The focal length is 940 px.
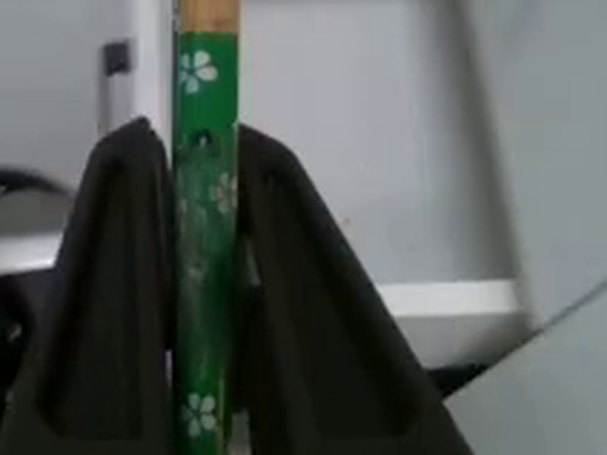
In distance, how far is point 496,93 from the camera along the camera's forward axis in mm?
506

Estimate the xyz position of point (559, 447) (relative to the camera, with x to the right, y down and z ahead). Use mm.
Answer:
(110, 98, 451)

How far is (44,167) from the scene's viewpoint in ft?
3.585

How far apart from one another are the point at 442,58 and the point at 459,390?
25.1 cm

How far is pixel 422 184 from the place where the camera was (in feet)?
2.262

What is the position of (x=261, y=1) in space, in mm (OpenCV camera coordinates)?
(-36, -178, 733)

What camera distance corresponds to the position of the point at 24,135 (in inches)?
43.44

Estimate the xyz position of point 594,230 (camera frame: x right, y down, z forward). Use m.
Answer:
(0.115, 0.001, 0.411)

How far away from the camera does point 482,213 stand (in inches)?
26.96

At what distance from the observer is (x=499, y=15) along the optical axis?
19.55 inches

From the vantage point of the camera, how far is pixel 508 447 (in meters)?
0.514

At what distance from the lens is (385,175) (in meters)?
0.689

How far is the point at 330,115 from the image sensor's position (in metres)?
0.702
